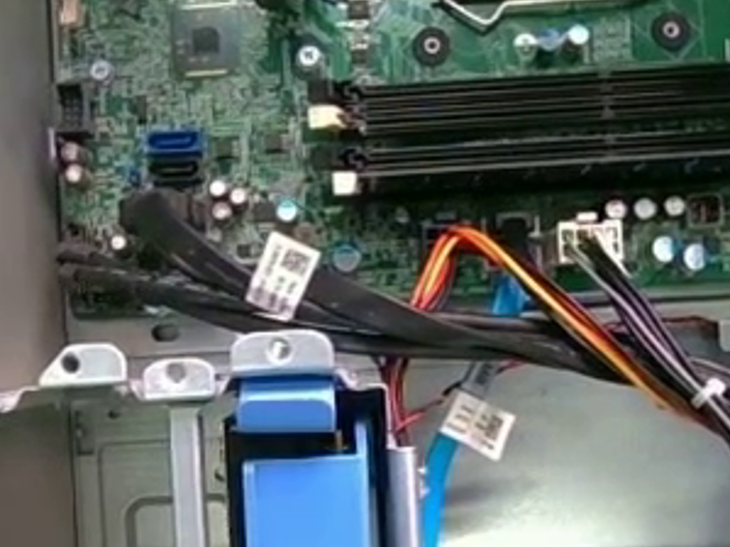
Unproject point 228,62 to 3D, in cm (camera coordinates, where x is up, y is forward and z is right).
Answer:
(6.7, 31.0, -4.4)

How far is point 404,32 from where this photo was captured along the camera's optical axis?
0.312 metres

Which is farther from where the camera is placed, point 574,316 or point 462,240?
point 462,240

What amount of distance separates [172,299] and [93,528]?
4.09 inches

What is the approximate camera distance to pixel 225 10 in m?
0.312

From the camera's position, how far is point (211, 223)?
0.304 m

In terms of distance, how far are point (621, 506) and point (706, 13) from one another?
0.160 metres

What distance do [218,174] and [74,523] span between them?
12.3 centimetres

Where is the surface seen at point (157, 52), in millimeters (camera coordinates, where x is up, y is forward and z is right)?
(70, 310, -66)

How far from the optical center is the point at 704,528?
319 millimetres

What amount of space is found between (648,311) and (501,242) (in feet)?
0.178

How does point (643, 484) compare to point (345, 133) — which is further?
point (643, 484)

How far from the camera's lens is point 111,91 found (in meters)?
0.308

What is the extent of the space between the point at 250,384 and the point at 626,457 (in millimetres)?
196

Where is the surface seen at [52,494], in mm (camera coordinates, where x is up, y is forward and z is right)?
(-67, 285, -95)

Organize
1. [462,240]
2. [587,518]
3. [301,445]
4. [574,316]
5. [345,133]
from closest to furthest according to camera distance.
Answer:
1. [301,445]
2. [574,316]
3. [462,240]
4. [345,133]
5. [587,518]

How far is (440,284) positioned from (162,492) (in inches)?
4.65

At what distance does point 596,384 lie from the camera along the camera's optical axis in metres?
0.323

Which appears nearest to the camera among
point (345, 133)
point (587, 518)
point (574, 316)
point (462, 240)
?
point (574, 316)

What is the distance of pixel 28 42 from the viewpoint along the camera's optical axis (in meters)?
0.285

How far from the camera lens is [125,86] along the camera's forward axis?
1.012 feet

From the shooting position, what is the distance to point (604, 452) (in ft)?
1.053
